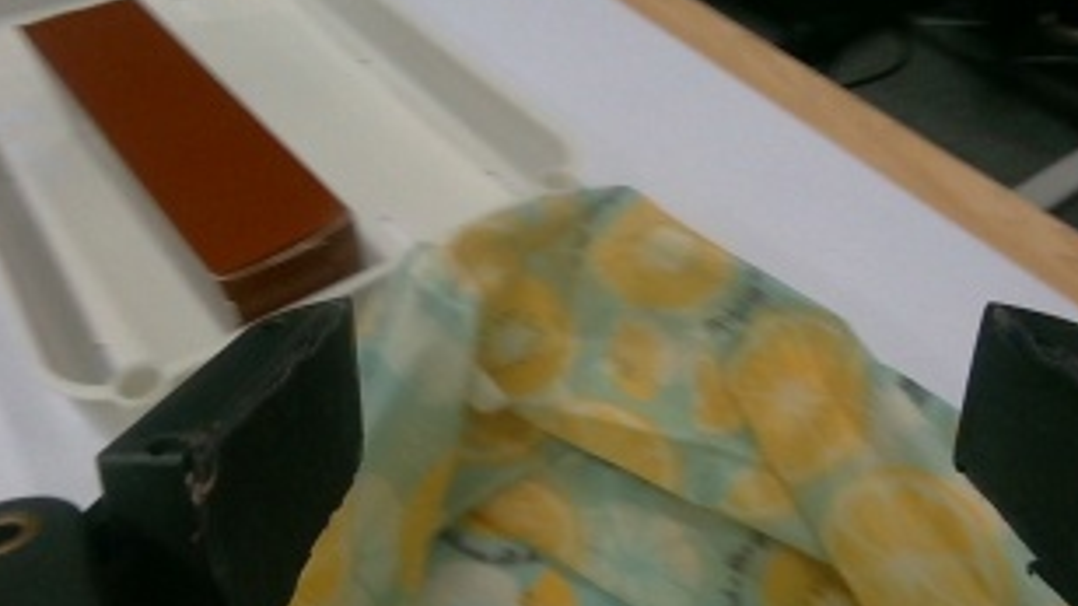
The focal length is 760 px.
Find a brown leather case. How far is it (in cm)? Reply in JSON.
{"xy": [260, 222], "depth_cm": 24.5}
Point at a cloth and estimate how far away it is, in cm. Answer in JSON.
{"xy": [663, 534], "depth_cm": 24.1}
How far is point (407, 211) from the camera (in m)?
0.336
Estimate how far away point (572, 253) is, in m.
0.251
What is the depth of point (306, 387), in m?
0.079
